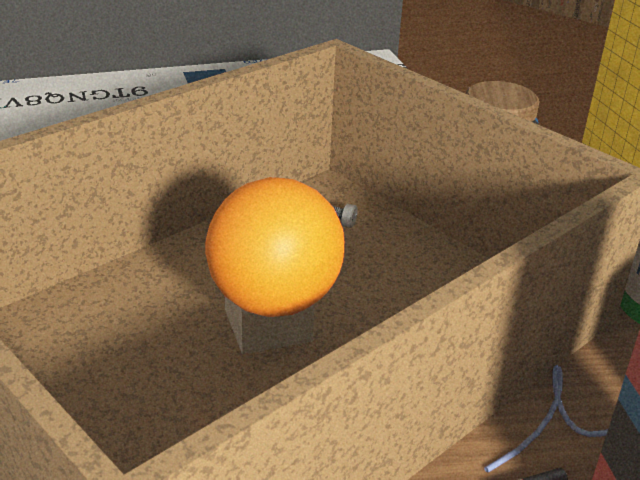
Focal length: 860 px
From where the picture was taken, the point at <515, 5> is about 4008 millimeters away.
From the viewpoint of this photo, the point at <178, 131> is 643 millimeters away.
The point at <225, 194> sits 706 millimeters from the camera.
Measured point to point, the point at <225, 194> and the point at <178, 131> are 82 millimeters apart.
The point at <371, 150> lies at roughly 732 millimeters from the camera.
Checking the point at <401, 35> against the point at <277, 458>, the one with less depth is the point at <277, 458>.
The camera sees the point at <42, 240> at a depth of 601 millimeters.
In the real scene, the point at <277, 458> and the point at <371, 150> are separated by 392 millimeters, point to point.
